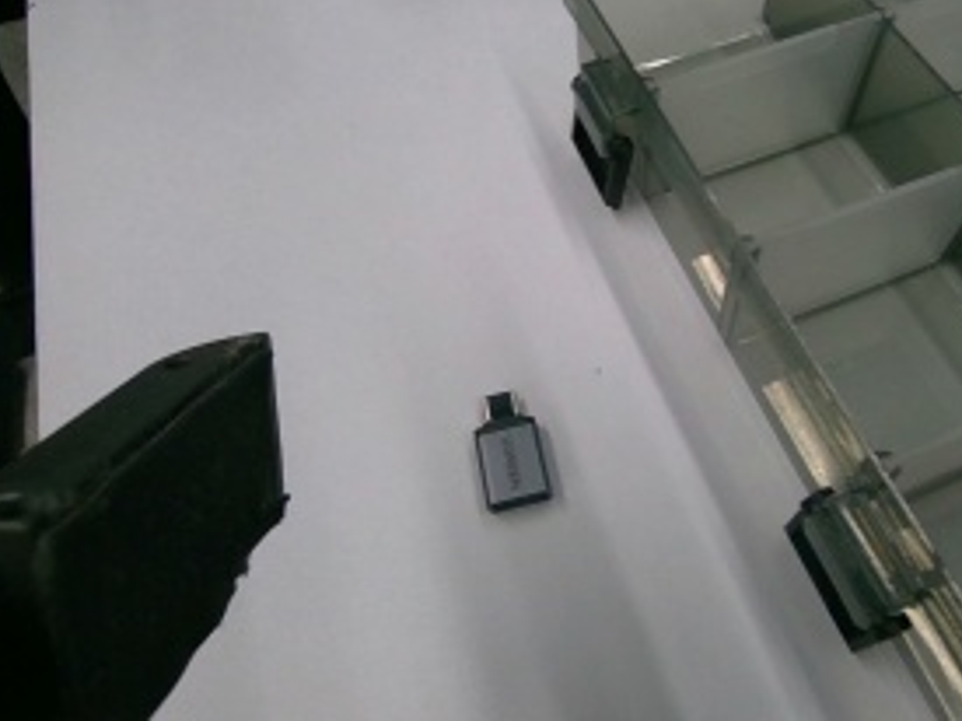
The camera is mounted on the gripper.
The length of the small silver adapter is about 2.7 centimetres.
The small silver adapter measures 1.5 centimetres across.
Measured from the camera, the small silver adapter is 16.8 centimetres away.
